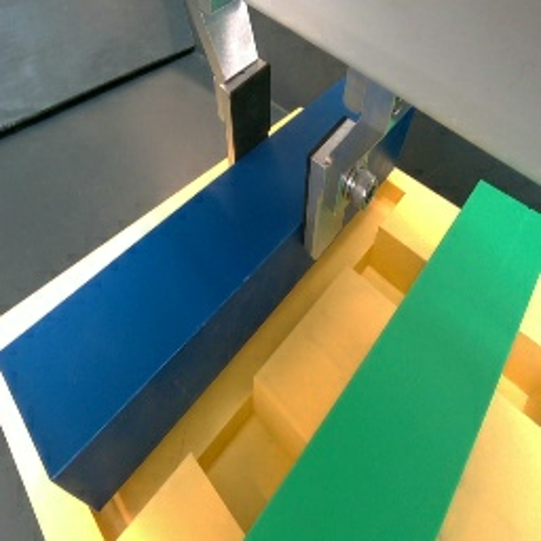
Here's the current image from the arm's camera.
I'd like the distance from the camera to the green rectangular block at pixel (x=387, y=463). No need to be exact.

approx. 96 millimetres

